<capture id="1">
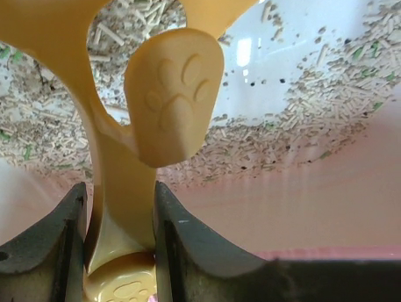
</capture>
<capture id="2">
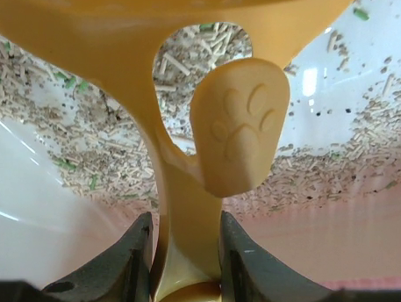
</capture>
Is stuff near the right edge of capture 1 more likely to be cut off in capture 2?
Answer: yes
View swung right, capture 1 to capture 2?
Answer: no
